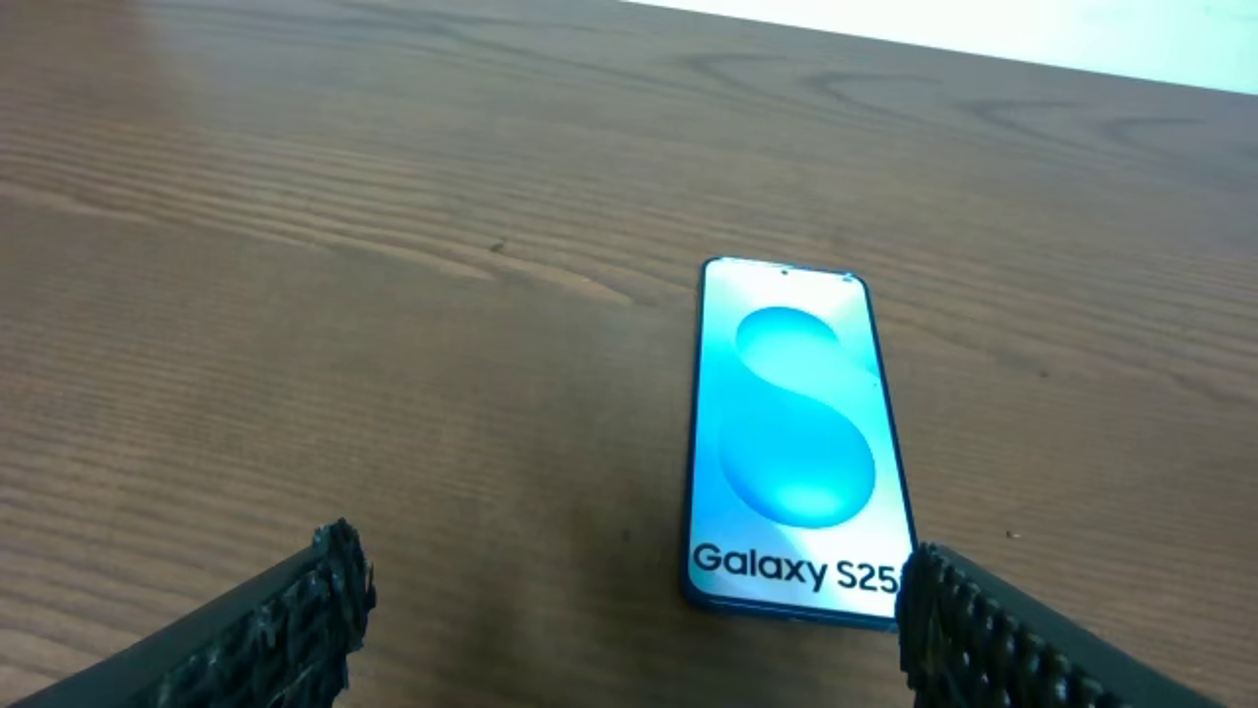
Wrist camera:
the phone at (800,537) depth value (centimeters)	20.0
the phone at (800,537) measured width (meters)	0.073
